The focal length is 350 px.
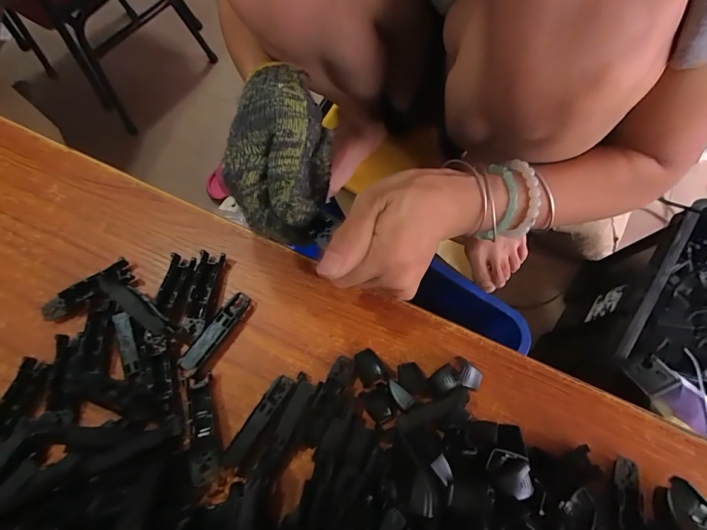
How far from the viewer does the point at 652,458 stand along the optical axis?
226mm

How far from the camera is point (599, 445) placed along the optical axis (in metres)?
0.23

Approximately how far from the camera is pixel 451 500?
0.630 ft

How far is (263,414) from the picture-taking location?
0.742 feet

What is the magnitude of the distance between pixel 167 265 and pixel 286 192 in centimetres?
13.4

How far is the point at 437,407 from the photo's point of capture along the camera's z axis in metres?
0.22

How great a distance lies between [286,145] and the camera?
0.21 metres

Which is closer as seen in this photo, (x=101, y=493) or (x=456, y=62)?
(x=101, y=493)

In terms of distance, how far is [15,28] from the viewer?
1.05 metres

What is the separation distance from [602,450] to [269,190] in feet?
0.89

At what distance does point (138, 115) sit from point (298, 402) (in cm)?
117.6

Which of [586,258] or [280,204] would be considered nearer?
[280,204]

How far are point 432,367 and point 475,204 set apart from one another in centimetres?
11.8

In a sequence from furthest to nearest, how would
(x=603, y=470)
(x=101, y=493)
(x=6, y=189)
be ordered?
1. (x=6, y=189)
2. (x=603, y=470)
3. (x=101, y=493)

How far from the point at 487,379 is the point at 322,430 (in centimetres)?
11.9

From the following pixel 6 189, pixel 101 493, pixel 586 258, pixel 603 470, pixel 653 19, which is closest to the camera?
pixel 653 19

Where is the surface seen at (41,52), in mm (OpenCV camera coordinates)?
(-1022, -696, 1139)

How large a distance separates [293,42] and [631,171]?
260 millimetres

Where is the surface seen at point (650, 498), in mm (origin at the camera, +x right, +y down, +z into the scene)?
(183, 144, 214)

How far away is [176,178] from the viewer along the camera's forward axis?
3.300 ft

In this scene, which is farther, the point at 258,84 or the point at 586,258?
the point at 586,258

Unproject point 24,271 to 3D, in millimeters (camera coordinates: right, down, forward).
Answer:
(-255, 5, 270)

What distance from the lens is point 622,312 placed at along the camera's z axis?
58.0 cm
